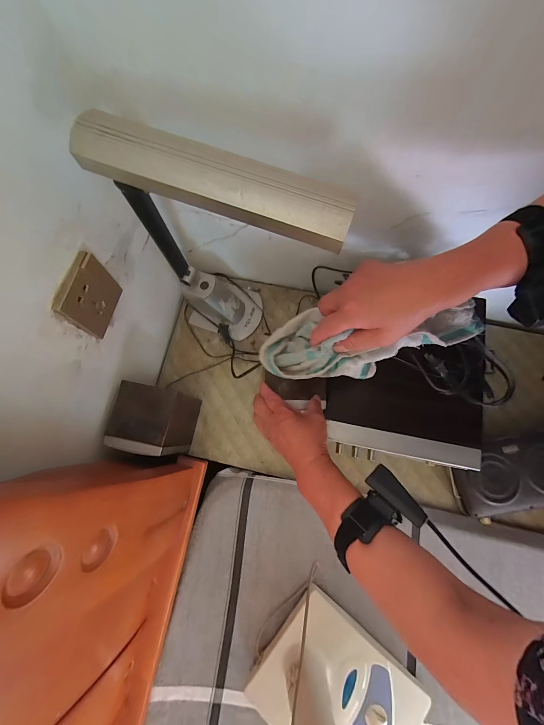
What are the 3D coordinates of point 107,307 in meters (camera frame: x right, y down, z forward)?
(-0.235, -0.078, 0.415)

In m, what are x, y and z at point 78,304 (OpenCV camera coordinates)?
(-0.244, -0.074, 0.366)

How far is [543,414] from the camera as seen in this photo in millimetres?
563

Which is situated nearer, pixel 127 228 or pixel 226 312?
pixel 127 228

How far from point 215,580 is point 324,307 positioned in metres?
0.474

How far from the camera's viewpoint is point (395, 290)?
0.261m

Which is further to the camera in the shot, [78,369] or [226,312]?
[226,312]

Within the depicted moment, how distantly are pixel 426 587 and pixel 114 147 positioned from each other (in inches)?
18.88

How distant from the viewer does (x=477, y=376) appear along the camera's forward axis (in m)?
0.440

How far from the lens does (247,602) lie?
18.68 inches

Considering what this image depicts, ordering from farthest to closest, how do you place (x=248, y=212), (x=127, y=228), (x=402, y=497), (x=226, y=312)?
(x=226, y=312) → (x=127, y=228) → (x=402, y=497) → (x=248, y=212)

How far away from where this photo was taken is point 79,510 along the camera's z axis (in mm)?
262

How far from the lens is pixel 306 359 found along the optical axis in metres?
0.339

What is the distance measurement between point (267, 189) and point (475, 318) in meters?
0.326

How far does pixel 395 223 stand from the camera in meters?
0.431

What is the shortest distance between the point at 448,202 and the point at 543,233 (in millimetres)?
171

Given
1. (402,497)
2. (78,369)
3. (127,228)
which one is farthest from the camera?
(127,228)

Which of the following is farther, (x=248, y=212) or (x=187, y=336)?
(x=187, y=336)

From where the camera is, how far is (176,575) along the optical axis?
0.477 meters

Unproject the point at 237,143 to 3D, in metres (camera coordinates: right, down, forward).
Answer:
(-0.042, -0.267, 0.353)

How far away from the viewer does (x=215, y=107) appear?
1.048 ft

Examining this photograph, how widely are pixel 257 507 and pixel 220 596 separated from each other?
14.4 cm

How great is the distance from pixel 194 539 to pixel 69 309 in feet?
1.346
